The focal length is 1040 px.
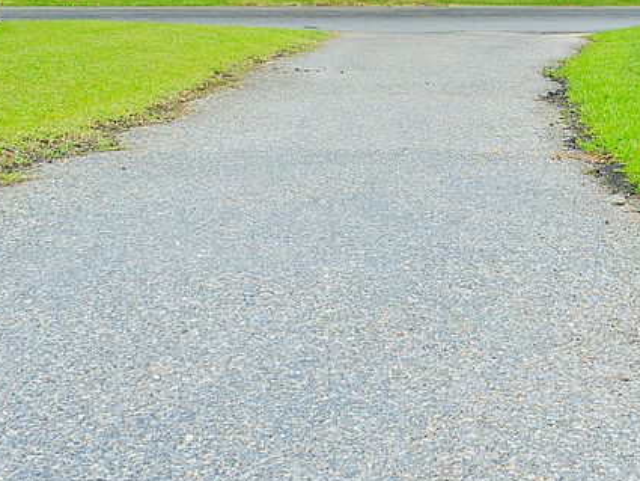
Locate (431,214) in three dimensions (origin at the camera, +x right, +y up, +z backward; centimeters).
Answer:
(55, 13, -514)

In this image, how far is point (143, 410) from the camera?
303cm

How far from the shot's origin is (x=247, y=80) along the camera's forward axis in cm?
1036

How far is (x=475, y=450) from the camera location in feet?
8.92

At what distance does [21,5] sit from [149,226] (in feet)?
60.6

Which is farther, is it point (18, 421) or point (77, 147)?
point (77, 147)

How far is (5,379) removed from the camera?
328cm

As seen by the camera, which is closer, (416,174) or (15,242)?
(15,242)

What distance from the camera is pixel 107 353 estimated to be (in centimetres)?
346

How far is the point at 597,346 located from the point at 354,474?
115 cm

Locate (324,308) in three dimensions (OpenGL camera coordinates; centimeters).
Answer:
(2, -24, -382)

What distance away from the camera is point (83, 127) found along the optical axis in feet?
24.9

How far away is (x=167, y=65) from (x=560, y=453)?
28.4 feet

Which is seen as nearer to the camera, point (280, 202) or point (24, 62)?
point (280, 202)

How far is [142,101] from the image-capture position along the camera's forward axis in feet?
28.3

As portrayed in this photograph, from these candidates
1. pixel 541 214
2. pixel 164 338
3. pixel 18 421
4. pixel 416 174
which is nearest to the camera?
pixel 18 421

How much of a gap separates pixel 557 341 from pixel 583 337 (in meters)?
0.11

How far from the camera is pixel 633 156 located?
244 inches

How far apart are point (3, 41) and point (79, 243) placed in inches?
340

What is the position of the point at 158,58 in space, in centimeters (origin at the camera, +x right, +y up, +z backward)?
(-171, 195, -1124)

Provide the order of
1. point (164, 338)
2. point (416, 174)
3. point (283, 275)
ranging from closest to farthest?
point (164, 338) < point (283, 275) < point (416, 174)

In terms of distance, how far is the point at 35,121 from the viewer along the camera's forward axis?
763cm

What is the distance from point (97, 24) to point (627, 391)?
13.5m
